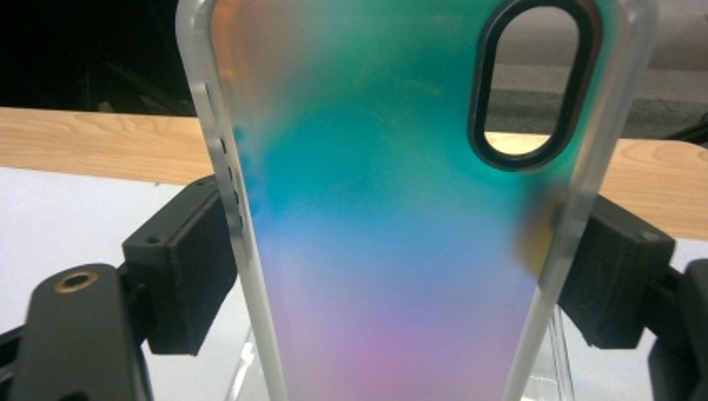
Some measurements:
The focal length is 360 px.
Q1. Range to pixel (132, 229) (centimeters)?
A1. Approx. 25.9cm

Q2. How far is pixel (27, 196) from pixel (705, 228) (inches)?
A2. Approx. 19.7in

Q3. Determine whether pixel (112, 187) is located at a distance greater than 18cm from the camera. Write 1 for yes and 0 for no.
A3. 1

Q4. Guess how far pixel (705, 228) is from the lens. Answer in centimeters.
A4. Approx. 23.1cm

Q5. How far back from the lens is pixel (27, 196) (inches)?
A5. Approx. 11.7in

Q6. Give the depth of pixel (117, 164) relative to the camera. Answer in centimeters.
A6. Approx. 33.8cm

